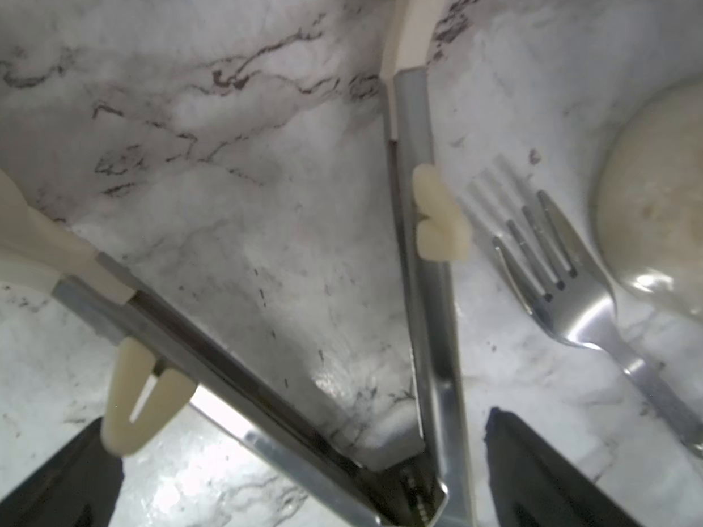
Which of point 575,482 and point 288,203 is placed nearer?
point 575,482

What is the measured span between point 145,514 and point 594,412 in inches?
5.78

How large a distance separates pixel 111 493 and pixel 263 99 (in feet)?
0.318

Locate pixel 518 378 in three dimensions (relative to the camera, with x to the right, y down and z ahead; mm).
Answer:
(51, 33, 130)

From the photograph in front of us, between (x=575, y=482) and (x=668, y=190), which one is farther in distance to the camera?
(x=668, y=190)

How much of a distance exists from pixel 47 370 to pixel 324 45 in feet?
0.385

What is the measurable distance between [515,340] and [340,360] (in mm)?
54

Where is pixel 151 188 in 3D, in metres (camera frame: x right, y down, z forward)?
(-0.055, -0.019, 0.097)

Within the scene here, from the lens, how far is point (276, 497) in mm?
127

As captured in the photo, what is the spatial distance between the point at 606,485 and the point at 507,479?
0.069 m

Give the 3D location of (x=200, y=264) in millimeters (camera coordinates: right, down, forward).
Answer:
(-43, 0, 104)

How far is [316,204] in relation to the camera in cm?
10.5

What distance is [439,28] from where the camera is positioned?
0.324 feet

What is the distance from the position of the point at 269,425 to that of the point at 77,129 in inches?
3.45

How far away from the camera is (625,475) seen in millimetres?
145

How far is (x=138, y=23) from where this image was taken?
0.283ft

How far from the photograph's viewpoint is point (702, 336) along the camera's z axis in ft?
0.448

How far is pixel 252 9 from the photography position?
0.090 meters

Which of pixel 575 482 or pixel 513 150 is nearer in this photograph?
pixel 575 482

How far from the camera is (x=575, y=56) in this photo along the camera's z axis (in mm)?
107

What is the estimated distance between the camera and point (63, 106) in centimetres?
8.8
